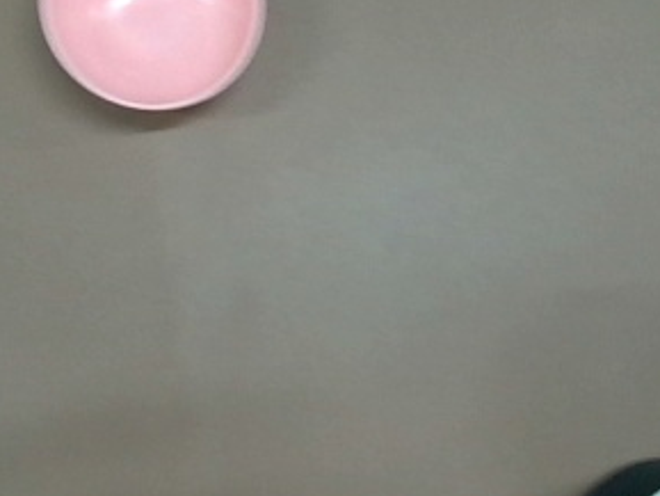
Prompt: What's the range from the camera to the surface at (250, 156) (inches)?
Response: 24 inches

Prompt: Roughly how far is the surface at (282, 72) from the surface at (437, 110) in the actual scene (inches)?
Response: 4 inches

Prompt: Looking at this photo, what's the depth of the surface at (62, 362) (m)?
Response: 0.59 metres

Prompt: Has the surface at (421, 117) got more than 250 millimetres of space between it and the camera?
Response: Yes

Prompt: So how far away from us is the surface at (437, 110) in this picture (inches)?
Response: 25 inches

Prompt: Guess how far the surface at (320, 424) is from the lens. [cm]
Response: 61 centimetres

